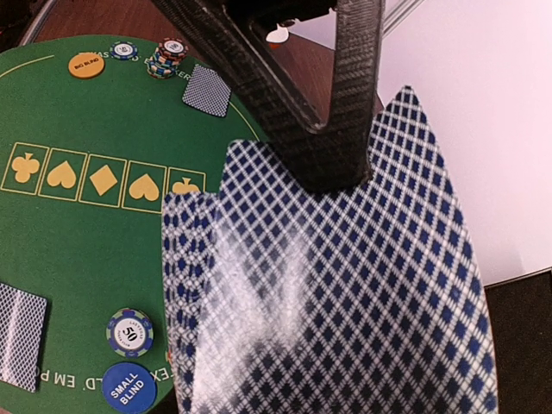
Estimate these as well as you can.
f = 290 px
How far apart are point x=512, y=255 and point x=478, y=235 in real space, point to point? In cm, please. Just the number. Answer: 8.1
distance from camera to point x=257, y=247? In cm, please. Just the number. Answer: 6.9
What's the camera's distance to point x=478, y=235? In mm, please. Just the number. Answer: 467
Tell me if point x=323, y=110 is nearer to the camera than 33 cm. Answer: no
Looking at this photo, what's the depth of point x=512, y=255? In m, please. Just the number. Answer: 0.406
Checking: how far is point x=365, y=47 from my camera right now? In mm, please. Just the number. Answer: 60
